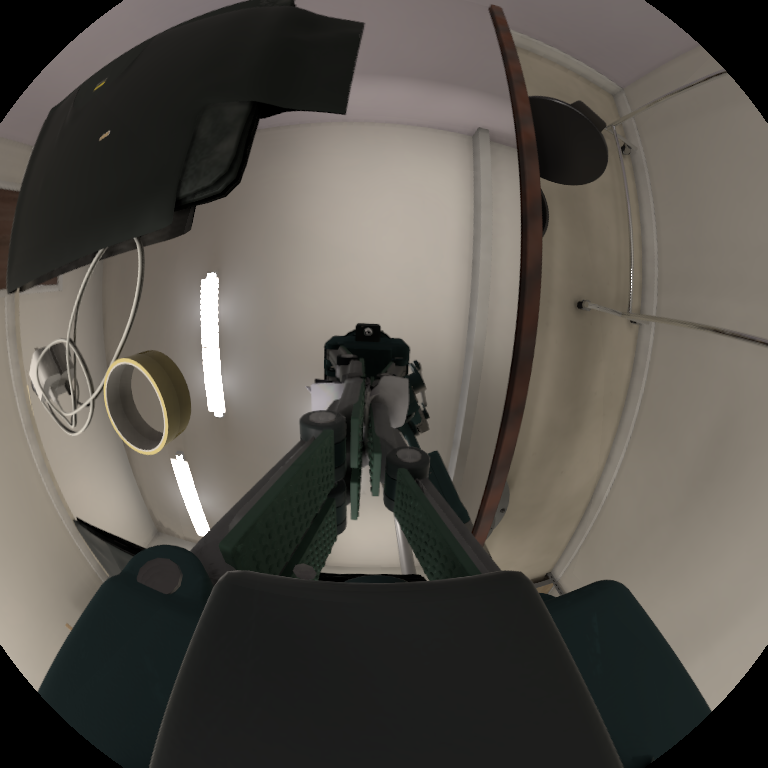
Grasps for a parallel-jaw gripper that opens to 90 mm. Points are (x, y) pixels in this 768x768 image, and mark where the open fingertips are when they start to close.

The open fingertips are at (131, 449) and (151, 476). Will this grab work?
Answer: No

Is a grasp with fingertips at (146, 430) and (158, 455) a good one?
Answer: Yes

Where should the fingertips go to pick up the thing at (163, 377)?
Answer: [[154, 428], [169, 457]]

